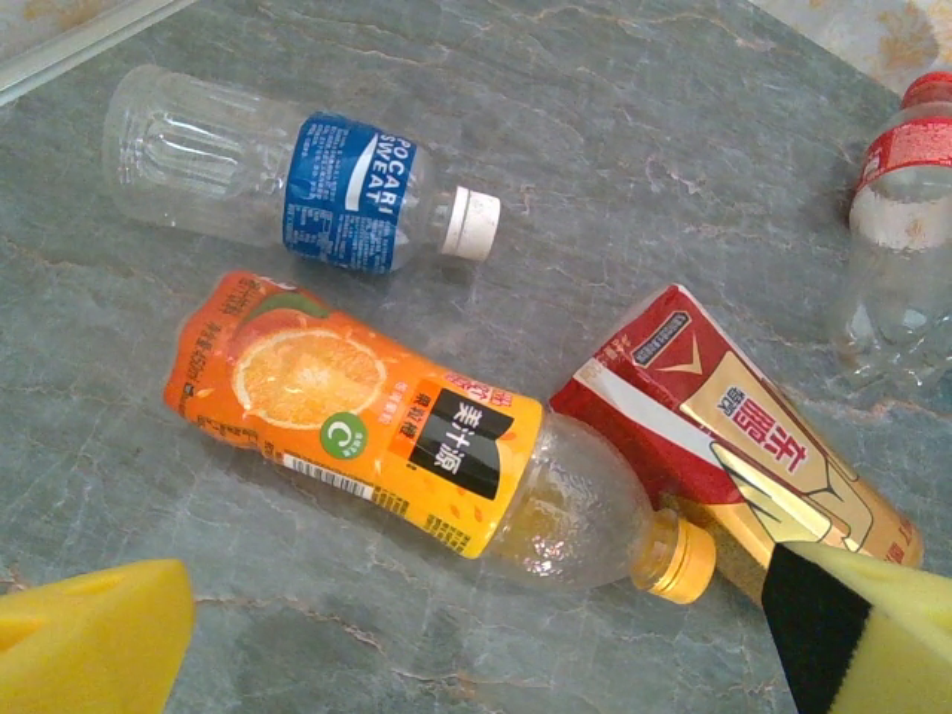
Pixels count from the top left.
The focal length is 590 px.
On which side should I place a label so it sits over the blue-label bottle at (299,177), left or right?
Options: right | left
left

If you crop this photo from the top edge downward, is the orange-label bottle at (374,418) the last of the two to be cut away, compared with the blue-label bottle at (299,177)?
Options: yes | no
yes

